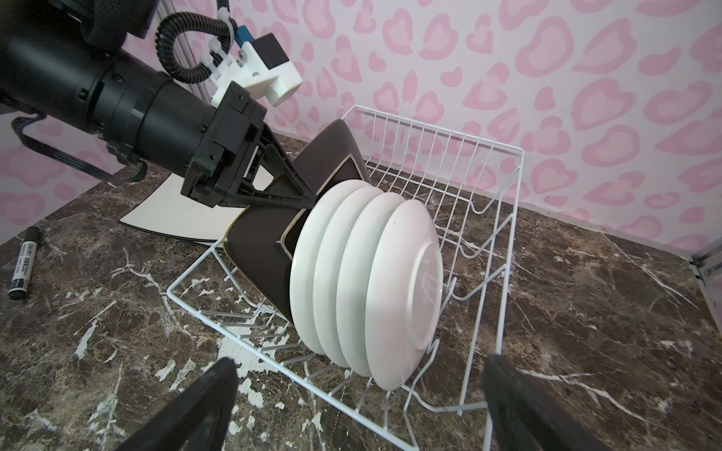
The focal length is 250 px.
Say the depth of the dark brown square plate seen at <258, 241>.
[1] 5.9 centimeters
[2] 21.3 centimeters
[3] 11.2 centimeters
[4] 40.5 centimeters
2
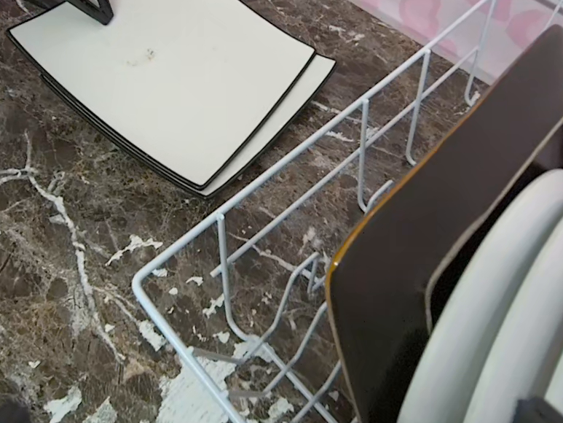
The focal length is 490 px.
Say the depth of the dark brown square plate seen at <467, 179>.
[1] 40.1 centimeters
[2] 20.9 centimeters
2
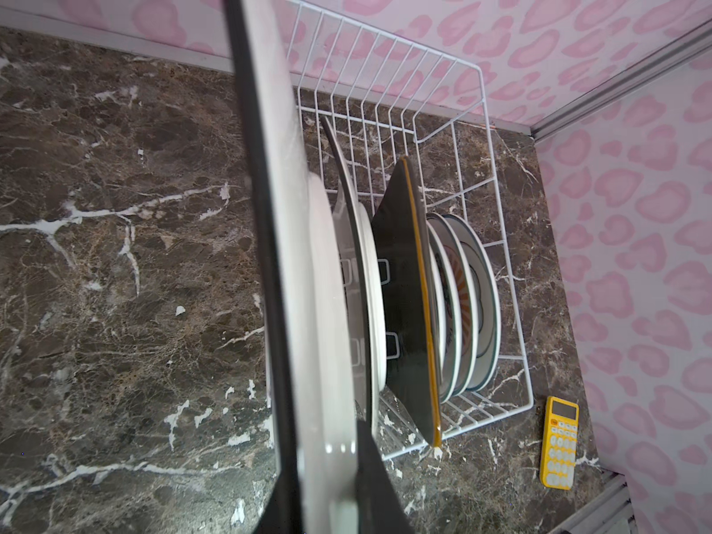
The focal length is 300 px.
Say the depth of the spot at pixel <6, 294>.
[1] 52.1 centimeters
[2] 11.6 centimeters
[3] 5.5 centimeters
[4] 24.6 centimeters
4
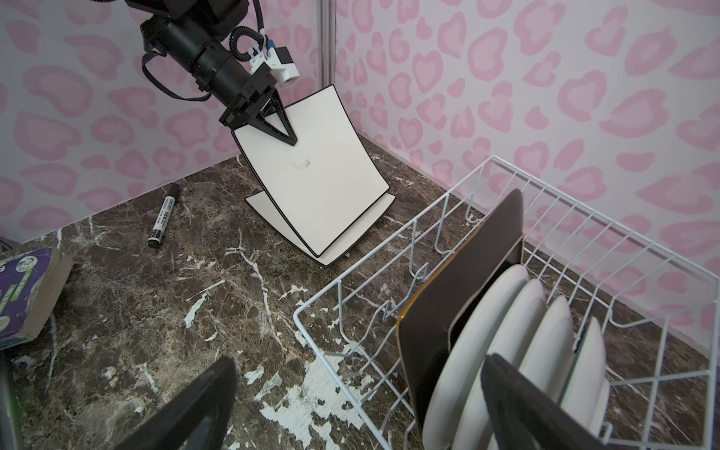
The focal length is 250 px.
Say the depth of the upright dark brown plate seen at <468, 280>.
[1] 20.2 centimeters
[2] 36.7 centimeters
1
